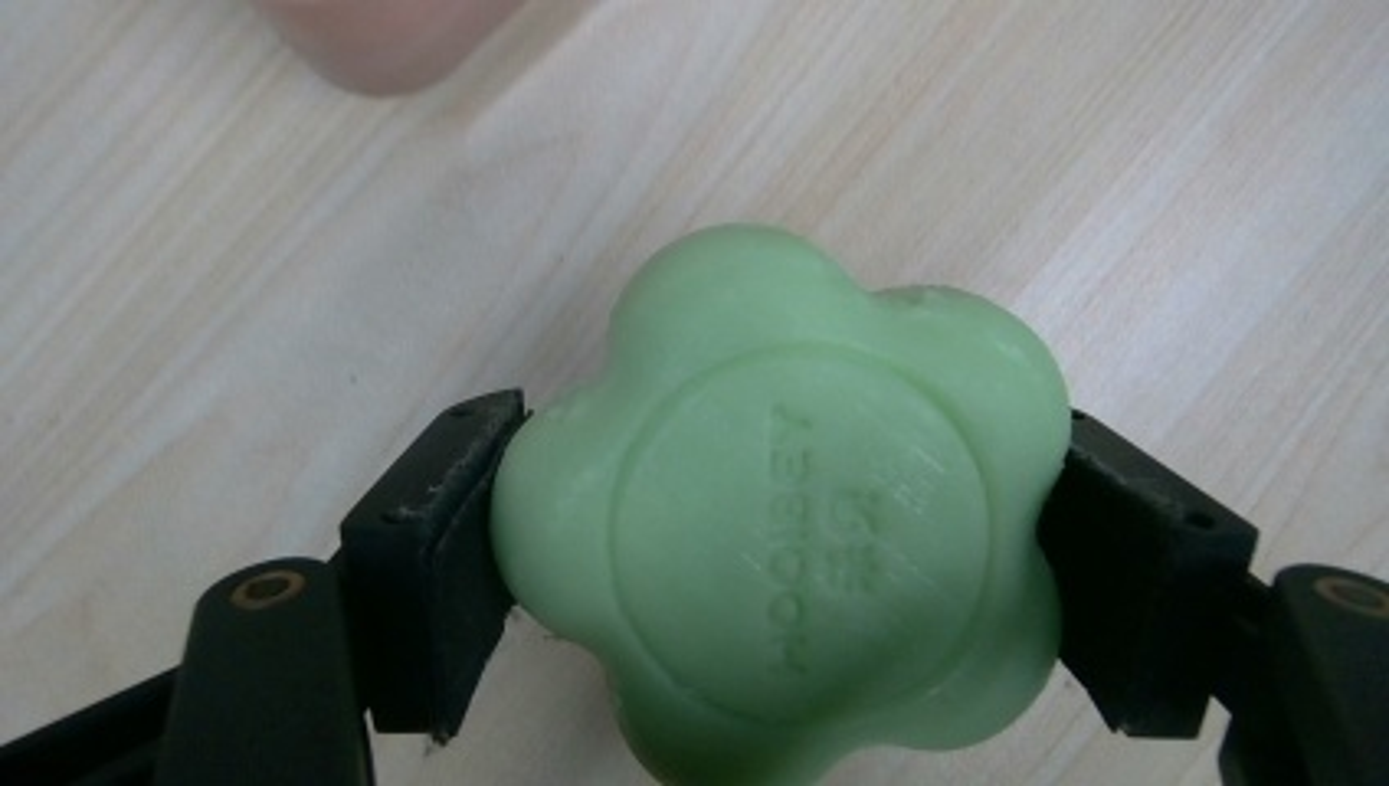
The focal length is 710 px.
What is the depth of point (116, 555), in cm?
14.1
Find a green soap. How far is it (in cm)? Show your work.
Position in the image: (768, 499)
Endpoints: (497, 491), (1033, 522)
Apparent size = sqrt((1033 - 497)**2 + (522 - 491)**2) = 537 px
Real size ~ 5.6 cm
Depth = focal length * real size / apparent size = 710 * 5.6 / 537 = 7.4 cm
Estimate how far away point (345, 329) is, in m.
0.141
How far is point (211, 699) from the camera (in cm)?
5.2
